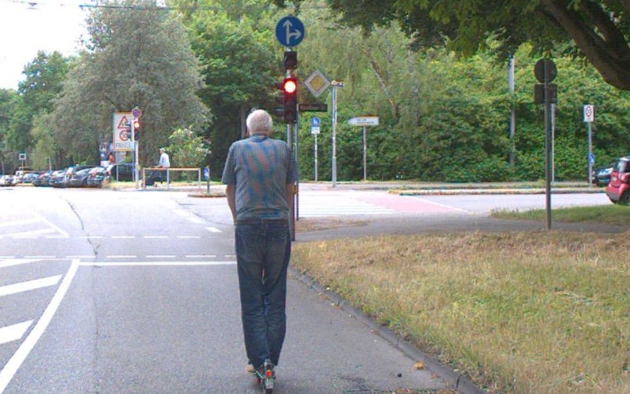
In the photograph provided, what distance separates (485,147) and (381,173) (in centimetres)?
511

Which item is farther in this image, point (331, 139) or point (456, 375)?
point (331, 139)

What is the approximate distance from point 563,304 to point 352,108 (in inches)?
1946

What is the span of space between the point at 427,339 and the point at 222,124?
65408 millimetres

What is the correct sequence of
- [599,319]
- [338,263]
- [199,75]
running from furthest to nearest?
[199,75] → [338,263] → [599,319]

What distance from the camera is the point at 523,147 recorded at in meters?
55.8

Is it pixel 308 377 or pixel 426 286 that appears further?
pixel 426 286

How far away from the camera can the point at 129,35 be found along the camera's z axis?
6117 cm

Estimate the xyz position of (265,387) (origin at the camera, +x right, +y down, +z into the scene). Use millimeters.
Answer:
(-343, 1249, 8002)

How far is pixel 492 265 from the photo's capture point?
1312 cm

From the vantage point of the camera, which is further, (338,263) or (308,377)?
(338,263)

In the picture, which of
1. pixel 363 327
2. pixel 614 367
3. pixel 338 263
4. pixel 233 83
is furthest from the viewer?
pixel 233 83

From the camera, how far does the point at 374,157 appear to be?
54812 millimetres

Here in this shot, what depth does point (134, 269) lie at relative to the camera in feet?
57.2

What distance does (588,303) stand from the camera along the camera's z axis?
1013 centimetres

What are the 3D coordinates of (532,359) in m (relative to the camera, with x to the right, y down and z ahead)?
(1.44, 1.03, 7.87)

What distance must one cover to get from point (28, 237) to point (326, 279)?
11.1 meters

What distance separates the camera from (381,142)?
55.3m

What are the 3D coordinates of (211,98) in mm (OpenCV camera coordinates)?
(-6654, -6050, 74218)

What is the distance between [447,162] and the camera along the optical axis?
178ft

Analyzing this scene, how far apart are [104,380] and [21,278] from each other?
797cm

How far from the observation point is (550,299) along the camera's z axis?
10405mm

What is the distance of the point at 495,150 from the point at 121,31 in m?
20.8
